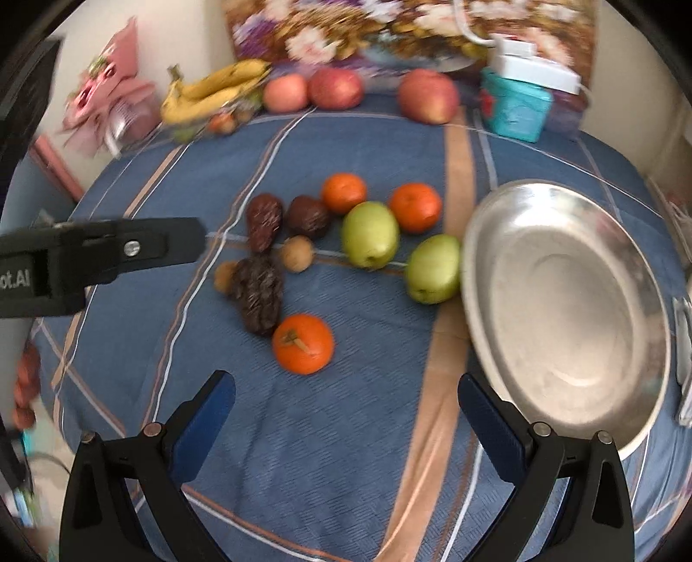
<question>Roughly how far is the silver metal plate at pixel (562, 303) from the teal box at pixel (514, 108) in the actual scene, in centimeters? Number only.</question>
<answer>23.8</answer>
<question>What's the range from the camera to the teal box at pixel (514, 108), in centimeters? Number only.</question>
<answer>20.7</answer>
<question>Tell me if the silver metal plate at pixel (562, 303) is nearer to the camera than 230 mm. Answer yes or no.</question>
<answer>yes</answer>
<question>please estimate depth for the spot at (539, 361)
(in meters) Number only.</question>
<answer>0.142</answer>
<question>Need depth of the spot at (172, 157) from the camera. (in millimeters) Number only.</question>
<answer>333</answer>
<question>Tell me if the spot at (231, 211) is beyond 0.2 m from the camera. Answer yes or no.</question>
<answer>yes</answer>
